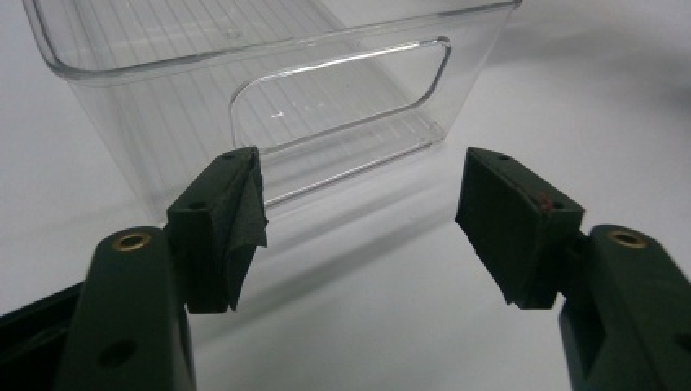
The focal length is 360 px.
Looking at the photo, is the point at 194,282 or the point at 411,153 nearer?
the point at 194,282

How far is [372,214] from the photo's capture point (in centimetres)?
16.5

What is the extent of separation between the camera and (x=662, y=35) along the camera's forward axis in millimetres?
336

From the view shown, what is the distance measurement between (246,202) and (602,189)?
201 millimetres

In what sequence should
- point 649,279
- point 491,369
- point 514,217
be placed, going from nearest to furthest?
1. point 649,279
2. point 514,217
3. point 491,369

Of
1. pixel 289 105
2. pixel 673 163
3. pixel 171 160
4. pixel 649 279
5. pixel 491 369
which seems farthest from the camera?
pixel 673 163

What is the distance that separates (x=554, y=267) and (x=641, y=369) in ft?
0.098

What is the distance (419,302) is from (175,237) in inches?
4.02

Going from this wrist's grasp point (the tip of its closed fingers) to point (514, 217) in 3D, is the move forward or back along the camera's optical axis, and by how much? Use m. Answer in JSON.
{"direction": "back", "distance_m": 0.025}

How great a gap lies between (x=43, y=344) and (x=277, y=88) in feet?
0.548

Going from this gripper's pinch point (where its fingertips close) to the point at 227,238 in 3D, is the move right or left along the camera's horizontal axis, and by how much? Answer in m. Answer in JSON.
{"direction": "left", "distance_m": 0.032}

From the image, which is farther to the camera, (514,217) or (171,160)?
(171,160)

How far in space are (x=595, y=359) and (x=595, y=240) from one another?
23 mm

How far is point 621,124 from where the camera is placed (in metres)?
0.238

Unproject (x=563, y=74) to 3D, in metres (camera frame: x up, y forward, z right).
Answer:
(0.092, 0.264, 0.163)

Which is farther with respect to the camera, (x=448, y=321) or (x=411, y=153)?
(x=411, y=153)

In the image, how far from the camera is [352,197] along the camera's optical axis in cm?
16.8

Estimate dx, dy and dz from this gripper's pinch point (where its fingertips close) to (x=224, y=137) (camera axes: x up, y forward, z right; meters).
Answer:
(0.014, 0.004, -0.043)

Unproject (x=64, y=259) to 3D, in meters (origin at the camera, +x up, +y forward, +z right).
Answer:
(-0.024, 0.131, -0.105)

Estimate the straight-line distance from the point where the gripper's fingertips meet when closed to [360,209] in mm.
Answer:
59

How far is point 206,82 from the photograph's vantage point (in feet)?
0.301

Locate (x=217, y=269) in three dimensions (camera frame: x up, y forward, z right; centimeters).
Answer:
(-1.6, 7.8, -2.8)

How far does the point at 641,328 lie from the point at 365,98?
7.02 inches

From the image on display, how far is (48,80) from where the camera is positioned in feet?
0.591

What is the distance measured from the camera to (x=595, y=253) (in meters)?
0.069

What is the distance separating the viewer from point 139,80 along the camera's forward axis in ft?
0.269

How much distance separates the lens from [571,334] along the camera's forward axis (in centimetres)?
7.2
